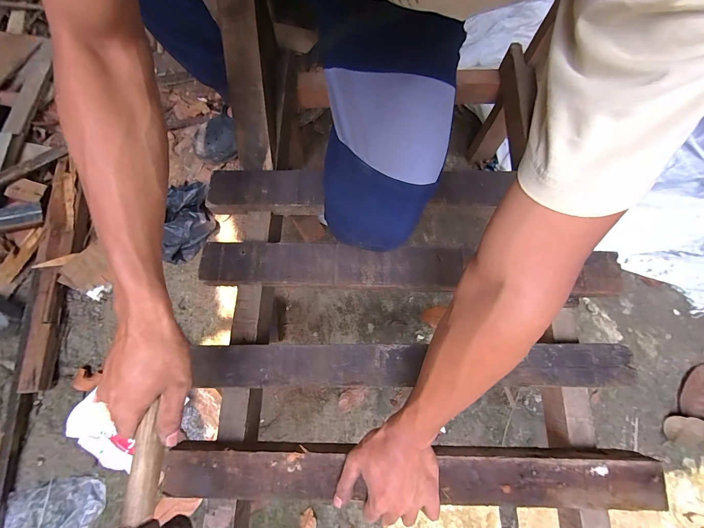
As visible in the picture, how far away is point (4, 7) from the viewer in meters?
1.10

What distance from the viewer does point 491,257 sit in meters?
0.24

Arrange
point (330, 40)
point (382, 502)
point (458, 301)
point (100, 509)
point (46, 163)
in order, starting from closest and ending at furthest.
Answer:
point (458, 301)
point (382, 502)
point (330, 40)
point (100, 509)
point (46, 163)

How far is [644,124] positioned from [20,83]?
1.46 meters

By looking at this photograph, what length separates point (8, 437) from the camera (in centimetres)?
68.6

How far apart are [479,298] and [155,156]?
32.1 cm

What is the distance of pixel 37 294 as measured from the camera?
2.514 feet

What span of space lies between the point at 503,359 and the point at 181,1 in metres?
0.82

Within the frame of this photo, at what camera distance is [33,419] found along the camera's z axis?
728mm

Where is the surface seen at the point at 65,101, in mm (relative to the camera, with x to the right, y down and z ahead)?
(-237, -135, 262)

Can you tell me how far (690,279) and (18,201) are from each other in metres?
1.73

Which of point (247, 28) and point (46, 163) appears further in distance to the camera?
point (46, 163)

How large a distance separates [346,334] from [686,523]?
2.669 feet

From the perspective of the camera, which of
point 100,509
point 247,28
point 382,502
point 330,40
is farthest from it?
point 100,509

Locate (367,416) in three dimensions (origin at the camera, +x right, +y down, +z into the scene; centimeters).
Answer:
(3.4, 34.8, 72.2)

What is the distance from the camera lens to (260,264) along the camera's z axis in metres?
0.48

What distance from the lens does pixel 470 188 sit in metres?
0.51

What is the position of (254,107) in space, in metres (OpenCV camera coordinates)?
(-0.157, -0.253, 0.511)

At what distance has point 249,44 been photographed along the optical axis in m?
0.49

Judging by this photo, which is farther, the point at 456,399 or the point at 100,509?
the point at 100,509

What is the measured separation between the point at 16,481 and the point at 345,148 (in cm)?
99.2

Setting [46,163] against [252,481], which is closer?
[252,481]

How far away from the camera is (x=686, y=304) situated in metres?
0.78
